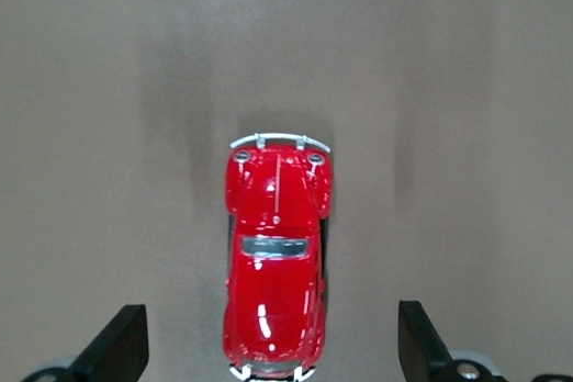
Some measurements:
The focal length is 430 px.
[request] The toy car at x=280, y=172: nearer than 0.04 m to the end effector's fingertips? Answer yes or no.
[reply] No.
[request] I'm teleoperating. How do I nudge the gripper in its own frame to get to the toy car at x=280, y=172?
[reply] 0.002 m to the right, 0.053 m up, 0.010 m forward.
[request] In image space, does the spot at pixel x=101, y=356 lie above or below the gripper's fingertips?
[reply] Below.
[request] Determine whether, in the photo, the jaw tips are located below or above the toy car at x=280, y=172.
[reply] Below.
